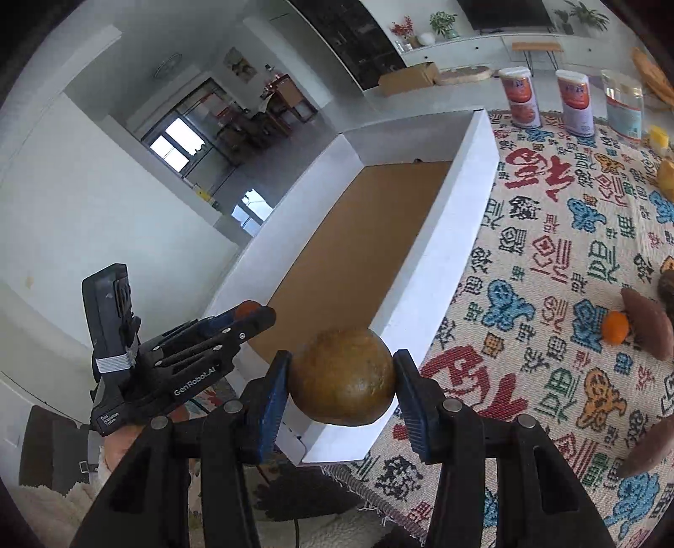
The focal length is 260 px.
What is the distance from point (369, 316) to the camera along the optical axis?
1.039 feet

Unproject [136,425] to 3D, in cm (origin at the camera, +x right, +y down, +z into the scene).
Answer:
(-14.0, 9.3, 11.8)

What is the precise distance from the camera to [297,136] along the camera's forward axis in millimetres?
3255

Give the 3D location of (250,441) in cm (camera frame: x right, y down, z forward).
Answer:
(-2.6, 4.4, 6.3)

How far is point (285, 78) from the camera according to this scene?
3.02 metres

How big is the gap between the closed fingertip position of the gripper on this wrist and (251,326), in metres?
0.12

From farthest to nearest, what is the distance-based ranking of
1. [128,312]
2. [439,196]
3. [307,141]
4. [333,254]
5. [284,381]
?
1. [307,141]
2. [333,254]
3. [439,196]
4. [128,312]
5. [284,381]

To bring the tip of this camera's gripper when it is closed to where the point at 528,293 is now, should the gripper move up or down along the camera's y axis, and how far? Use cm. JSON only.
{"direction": "up", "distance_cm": 3.2}

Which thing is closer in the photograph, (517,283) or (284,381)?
(284,381)

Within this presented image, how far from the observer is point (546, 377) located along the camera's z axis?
171mm

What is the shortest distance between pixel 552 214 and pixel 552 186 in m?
0.06

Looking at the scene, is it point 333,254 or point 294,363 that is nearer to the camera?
point 294,363

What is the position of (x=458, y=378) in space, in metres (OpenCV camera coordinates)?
(0.115, 0.087, 0.224)

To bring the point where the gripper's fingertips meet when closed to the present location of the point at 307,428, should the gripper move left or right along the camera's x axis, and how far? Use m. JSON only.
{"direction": "left", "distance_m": 0.026}

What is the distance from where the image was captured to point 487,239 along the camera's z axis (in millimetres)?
281

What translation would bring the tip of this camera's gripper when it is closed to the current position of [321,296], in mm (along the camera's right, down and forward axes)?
(-30, -27, 257)

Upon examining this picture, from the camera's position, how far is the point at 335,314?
0.35 metres

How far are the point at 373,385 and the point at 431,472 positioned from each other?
0.18 meters

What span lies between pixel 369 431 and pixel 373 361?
0.15 metres

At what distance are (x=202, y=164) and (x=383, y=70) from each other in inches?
143.46

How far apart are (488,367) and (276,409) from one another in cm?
21.0

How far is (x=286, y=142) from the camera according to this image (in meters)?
3.42

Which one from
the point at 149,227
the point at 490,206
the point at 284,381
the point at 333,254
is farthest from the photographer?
the point at 149,227

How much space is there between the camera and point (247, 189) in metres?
3.10

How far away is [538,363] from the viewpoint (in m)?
0.18

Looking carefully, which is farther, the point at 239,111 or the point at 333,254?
the point at 239,111

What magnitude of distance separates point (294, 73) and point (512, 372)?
463.0 centimetres
